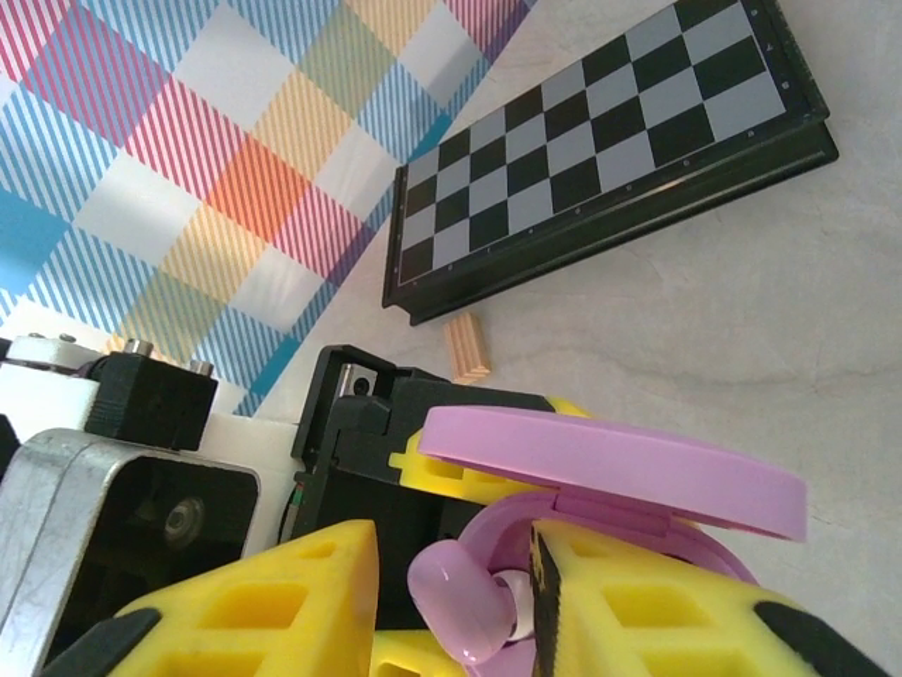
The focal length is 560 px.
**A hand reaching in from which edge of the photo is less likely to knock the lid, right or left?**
left

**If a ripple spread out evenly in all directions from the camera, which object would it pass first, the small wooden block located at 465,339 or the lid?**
the lid

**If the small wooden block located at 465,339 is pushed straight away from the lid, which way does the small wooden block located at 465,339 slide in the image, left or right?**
left

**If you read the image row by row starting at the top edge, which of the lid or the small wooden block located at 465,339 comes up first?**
the small wooden block

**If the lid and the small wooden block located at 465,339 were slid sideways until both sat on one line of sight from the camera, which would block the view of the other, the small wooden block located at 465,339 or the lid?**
the lid

